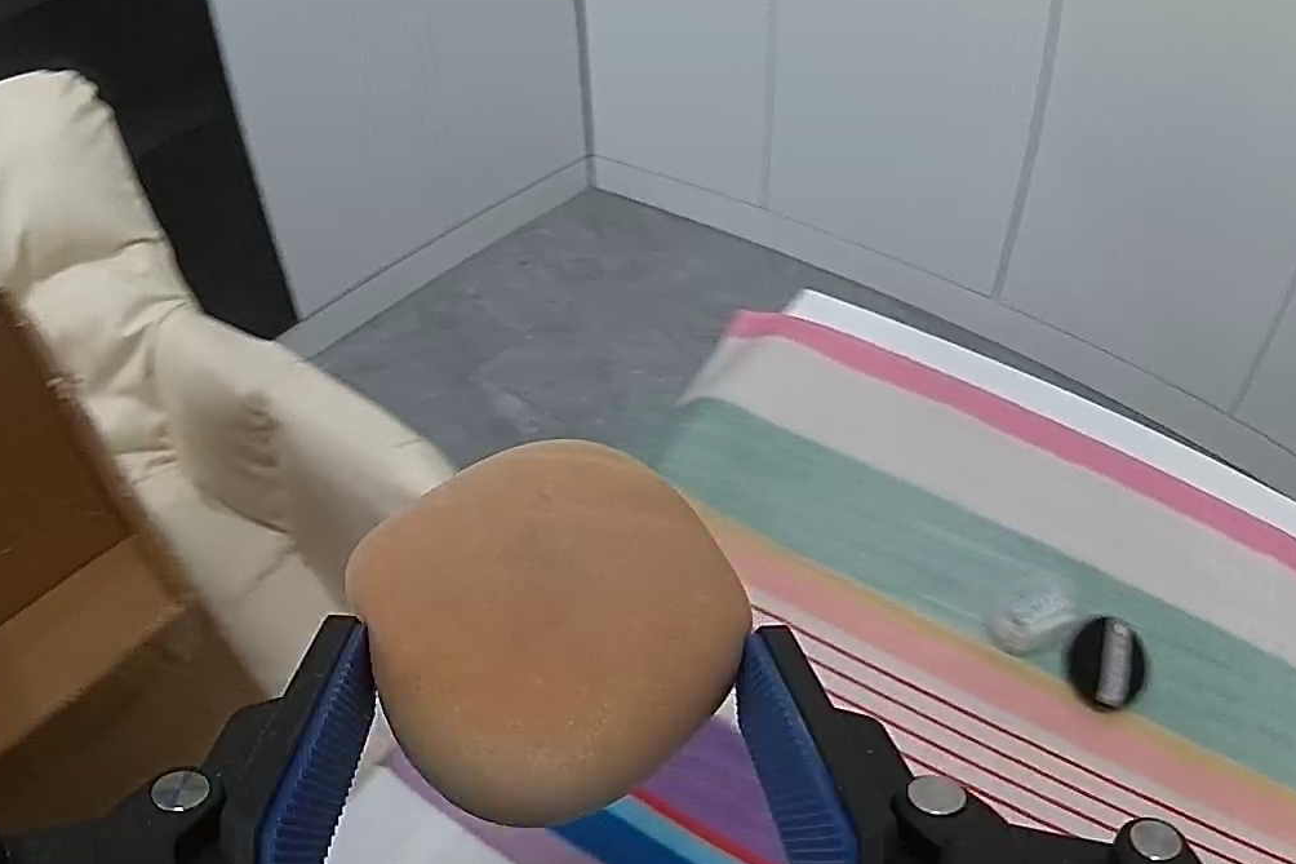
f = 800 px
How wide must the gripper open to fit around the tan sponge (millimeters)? roughly 57 mm
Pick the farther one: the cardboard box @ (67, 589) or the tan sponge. the cardboard box
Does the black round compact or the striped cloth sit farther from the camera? the striped cloth
